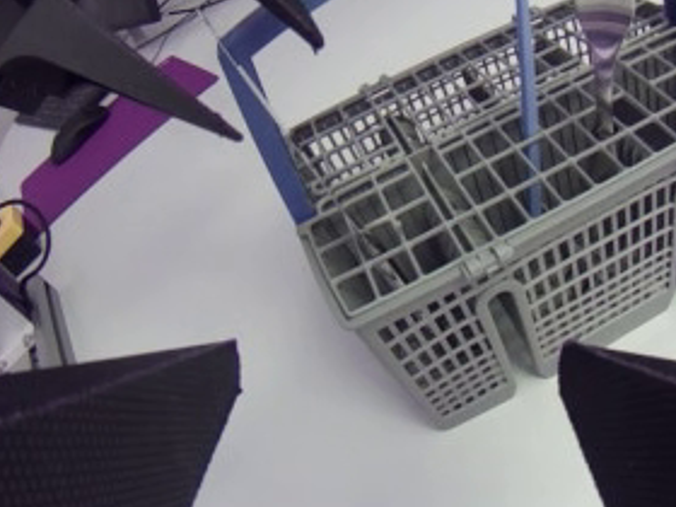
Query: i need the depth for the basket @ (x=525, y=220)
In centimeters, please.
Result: 20.1 cm
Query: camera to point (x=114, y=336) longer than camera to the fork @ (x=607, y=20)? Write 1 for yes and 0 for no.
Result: 1
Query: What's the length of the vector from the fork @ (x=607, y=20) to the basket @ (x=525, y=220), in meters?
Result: 0.082 m
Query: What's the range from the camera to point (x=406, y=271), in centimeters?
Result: 22.5 cm
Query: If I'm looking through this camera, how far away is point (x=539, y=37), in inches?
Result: 10.5 in
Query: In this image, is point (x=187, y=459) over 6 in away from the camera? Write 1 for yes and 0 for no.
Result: 0
